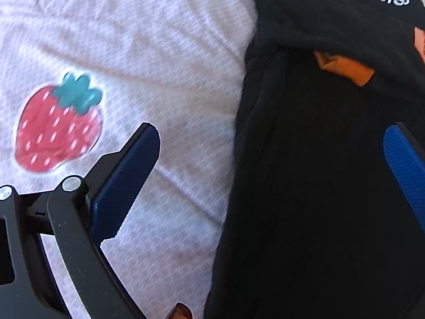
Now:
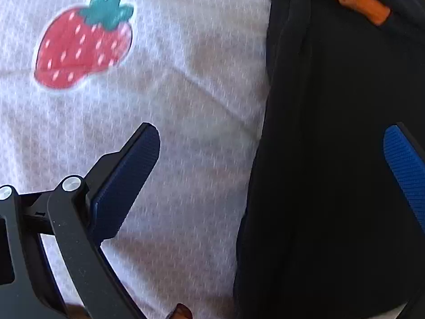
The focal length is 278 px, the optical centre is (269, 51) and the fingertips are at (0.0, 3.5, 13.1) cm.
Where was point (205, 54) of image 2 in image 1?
[171, 143]
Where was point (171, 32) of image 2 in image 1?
[138, 119]
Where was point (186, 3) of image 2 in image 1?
[154, 84]
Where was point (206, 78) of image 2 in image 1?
[172, 168]
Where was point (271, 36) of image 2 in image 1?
[240, 119]
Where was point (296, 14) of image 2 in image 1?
[267, 94]
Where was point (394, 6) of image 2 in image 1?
[378, 68]
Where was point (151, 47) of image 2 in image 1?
[120, 134]
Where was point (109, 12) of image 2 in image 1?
[80, 94]
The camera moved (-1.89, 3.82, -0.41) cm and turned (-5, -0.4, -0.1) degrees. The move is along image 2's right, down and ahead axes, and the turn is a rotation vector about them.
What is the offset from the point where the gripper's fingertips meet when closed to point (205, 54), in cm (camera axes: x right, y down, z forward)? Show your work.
In image 1: (171, 143)
Lens distortion: too large to triangulate
Depth ≈ 15.6 cm
Right of the camera = (x - centre x) * depth / focal length = (205 - 269) * 15.6 / 278 = -3.6 cm
Down from the camera = (y - centre y) * depth / focal length = (54 - 51) * 15.6 / 278 = 0.2 cm
Offset = (right, down, depth) - fingertips = (-3.6, 0.2, 15.6) - (0.0, 3.5, 13.1) = (-3.6, -3.3, 2.5) cm
Would closing now pinch that exact spot? no
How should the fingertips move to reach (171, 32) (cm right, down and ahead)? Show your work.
In image 1: (138, 119)
Lens distortion: too large to triangulate
Depth ≈ 15.4 cm
Right of the camera ≈ -5.7 cm
Down from the camera ≈ -1.1 cm
Offset = (right, down, depth) - fingertips = (-5.7, -1.1, 15.4) - (0.0, 3.5, 13.1) = (-5.7, -4.6, 2.3) cm
Would closing now pinch that exact spot? no
